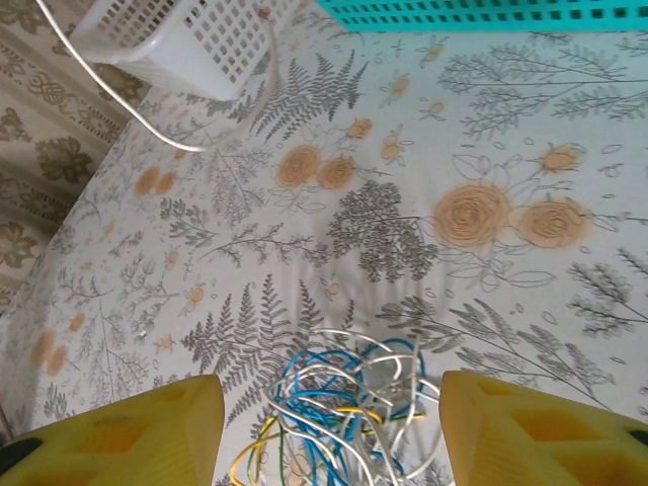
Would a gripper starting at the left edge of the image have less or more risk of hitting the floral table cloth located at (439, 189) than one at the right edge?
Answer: less
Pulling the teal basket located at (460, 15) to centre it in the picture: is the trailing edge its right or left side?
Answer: right
